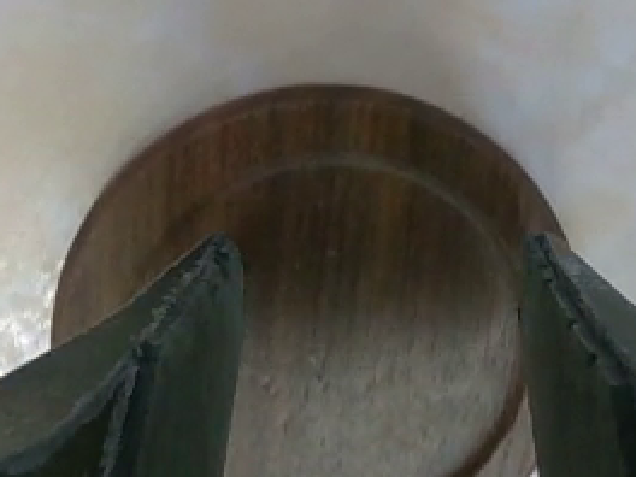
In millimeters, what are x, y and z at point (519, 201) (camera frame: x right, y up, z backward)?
(34, 6, -159)

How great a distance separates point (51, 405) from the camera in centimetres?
8.6

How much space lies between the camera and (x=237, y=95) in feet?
0.504

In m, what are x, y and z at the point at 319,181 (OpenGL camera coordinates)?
(0.000, 0.009, -0.154)

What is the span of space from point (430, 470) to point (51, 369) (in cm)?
9.4

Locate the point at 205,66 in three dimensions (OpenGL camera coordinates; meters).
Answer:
(-0.018, 0.028, -0.152)

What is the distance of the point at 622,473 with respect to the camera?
0.292 feet

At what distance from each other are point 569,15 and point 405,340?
62 millimetres

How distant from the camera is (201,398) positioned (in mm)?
119

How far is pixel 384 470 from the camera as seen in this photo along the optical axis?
172 mm

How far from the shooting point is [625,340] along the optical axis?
10.1 centimetres

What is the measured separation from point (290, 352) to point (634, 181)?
0.067 m

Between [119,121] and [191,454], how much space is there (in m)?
0.061

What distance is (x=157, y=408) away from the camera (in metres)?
0.097

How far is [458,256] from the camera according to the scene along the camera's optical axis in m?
0.160

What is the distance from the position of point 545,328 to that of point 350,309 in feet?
0.136

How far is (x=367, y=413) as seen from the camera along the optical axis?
168mm
